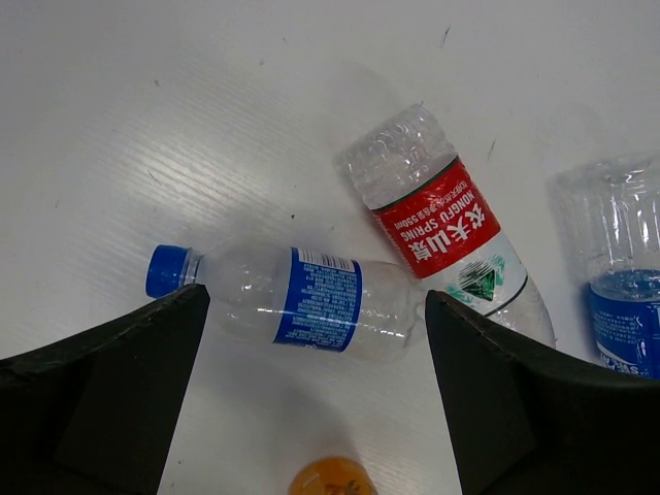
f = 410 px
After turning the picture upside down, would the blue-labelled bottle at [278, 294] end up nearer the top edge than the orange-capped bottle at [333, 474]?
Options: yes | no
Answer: no
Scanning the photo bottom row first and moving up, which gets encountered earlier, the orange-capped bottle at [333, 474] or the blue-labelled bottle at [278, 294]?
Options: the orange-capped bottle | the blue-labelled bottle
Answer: the orange-capped bottle
